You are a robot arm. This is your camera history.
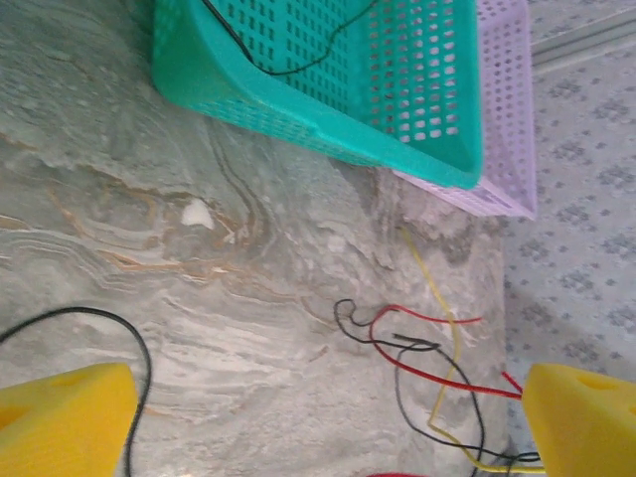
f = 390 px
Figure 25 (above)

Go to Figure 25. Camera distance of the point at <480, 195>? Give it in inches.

17.6 inches.

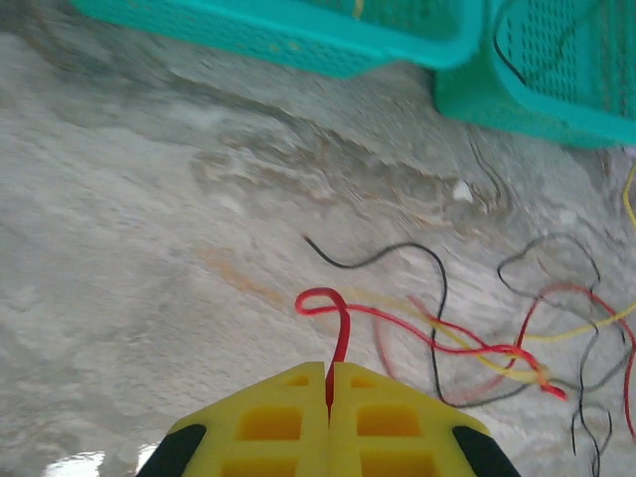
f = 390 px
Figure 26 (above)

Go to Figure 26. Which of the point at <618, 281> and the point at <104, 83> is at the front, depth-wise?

The point at <104, 83>.

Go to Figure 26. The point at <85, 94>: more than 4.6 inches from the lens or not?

Yep.

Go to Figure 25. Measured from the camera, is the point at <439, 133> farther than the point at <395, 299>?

Nope.

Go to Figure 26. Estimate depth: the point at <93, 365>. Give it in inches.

9.1 inches.

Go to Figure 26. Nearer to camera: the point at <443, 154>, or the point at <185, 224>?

The point at <185, 224>.

